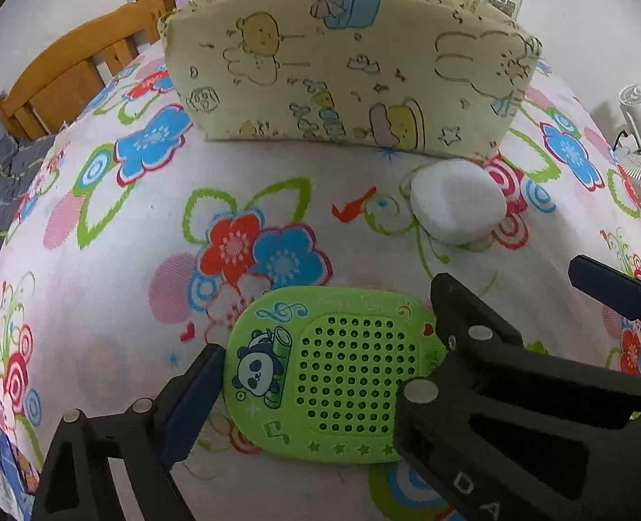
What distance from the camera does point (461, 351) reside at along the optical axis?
6.4 cm

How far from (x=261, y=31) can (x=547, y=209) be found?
0.204 meters

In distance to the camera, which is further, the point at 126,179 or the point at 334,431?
the point at 126,179

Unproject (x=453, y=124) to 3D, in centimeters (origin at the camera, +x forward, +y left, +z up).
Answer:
(13.3, -7.4, 7.7)

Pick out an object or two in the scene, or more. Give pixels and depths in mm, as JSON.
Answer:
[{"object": "green panda toy", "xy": [330, 375], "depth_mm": 104}]

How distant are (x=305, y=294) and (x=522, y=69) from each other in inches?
6.09

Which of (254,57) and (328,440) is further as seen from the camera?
(254,57)

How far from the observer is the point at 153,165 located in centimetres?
17.8

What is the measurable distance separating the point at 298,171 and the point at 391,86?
7.3 centimetres

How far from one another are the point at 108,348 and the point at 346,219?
0.503 feet

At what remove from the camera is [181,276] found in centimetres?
13.8

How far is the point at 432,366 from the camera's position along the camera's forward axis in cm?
10.2

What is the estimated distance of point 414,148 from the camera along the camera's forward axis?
0.517 ft

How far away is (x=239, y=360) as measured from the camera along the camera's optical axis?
10.8 cm

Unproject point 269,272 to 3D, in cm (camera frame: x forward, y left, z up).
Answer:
(13.7, 2.5, -0.6)

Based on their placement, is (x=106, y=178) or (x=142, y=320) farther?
(x=106, y=178)

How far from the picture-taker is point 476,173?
137 mm

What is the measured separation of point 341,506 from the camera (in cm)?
8.8
